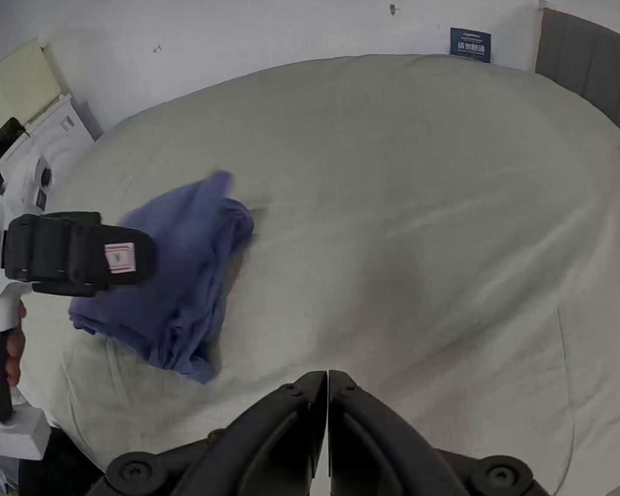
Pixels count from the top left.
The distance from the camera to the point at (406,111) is 36.9 cm.
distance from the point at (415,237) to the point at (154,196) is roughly 39.3 cm
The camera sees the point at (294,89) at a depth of 54.0 cm.
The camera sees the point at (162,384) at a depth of 18.5 cm.
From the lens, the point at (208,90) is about 82.4 cm away.
